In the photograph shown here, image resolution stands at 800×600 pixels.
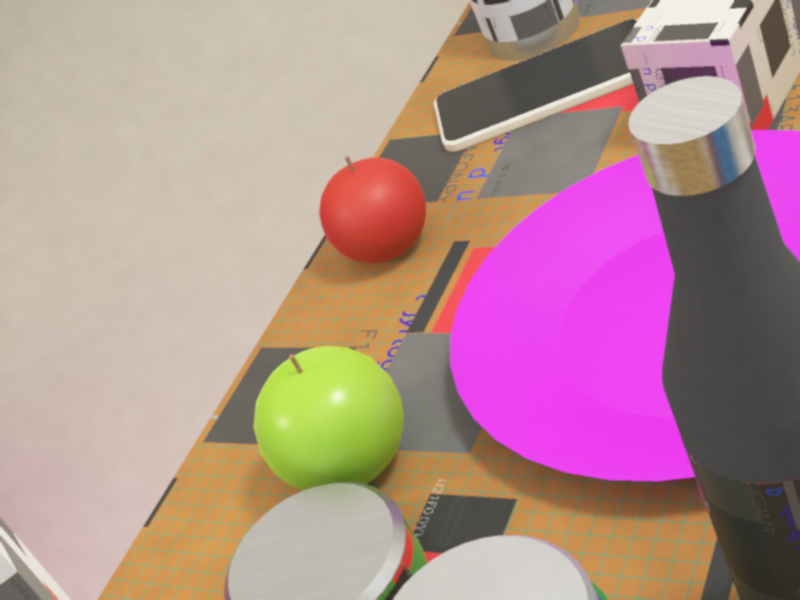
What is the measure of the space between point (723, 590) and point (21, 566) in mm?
264

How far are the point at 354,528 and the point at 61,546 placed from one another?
1644mm

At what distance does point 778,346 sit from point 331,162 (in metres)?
2.37

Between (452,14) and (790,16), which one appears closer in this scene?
(790,16)

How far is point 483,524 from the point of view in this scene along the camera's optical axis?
57.9cm

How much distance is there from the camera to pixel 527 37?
0.88 metres

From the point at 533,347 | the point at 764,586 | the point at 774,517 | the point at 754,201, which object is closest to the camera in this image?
the point at 754,201

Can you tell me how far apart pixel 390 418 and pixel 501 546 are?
7.36 inches

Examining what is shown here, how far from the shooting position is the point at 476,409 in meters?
0.61

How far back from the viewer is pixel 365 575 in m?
0.53

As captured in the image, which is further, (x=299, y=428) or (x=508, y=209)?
(x=508, y=209)

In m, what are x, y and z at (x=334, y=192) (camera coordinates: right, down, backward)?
(-0.037, -0.061, -0.738)

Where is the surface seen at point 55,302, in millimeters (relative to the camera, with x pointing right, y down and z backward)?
(-714, 5, -2696)

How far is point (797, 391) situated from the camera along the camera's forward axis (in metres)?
0.37

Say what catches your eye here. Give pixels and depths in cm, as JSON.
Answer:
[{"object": "bottle", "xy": [729, 327], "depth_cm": 36.6}]

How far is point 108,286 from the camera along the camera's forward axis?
266.3 cm

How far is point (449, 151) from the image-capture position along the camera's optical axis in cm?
83.2

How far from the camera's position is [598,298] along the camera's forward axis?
660 millimetres
